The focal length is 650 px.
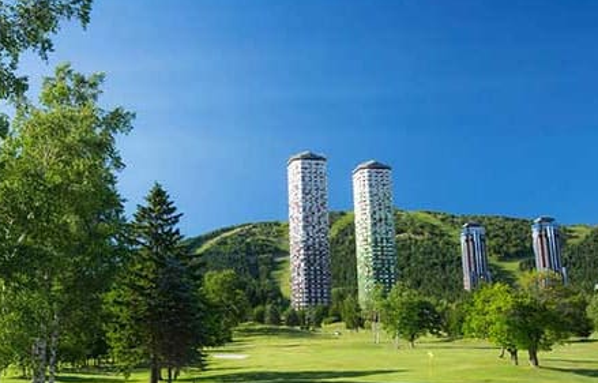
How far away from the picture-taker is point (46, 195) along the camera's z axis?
842 inches

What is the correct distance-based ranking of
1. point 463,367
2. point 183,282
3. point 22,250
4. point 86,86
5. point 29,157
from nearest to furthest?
point 22,250 < point 29,157 < point 86,86 < point 183,282 < point 463,367

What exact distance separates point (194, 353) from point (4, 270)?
2481 centimetres

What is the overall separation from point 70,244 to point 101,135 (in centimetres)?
634

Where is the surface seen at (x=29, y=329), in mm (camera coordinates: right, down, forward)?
(-11356, 5798, 26800)

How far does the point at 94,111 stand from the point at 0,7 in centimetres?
1523

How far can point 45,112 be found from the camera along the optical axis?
3093 centimetres

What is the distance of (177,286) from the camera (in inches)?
1694

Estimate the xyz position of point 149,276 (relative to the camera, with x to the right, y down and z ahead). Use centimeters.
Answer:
(-1032, 580, 4428)

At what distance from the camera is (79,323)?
114 feet

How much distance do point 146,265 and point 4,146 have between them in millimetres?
18404

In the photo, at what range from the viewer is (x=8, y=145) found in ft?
91.0

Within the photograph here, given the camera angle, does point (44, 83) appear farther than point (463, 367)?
No

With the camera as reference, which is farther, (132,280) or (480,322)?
(480,322)

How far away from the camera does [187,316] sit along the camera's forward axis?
41997 millimetres

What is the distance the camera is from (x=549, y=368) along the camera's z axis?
57.4 m

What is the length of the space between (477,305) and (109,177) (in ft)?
146

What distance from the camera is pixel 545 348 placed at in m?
59.7

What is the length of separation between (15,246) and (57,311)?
14.4 m

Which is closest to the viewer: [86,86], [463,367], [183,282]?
[86,86]

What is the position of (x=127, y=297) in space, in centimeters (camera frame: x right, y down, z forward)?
(-1179, 728, 4410)

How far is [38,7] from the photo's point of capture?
60.0 feet

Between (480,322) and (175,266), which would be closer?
(175,266)
